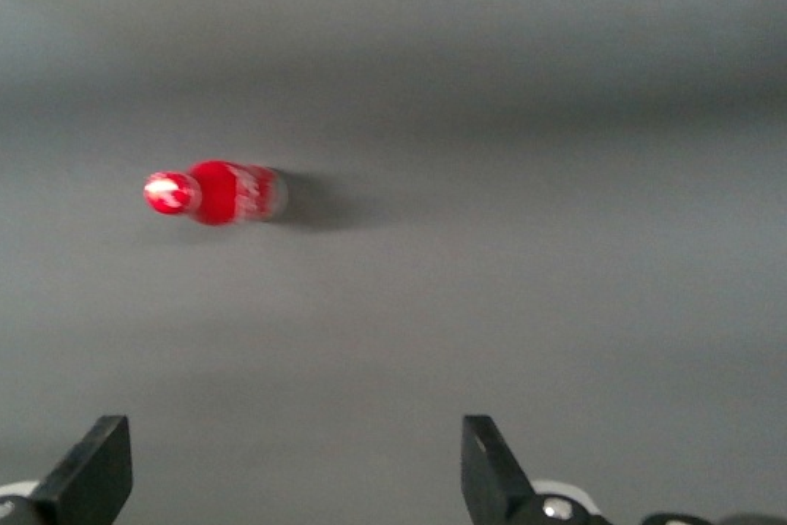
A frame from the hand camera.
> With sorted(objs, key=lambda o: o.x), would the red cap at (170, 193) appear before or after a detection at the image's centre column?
Before
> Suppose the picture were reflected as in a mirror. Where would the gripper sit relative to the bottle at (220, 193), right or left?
Left
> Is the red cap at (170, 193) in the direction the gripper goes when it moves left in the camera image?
Yes
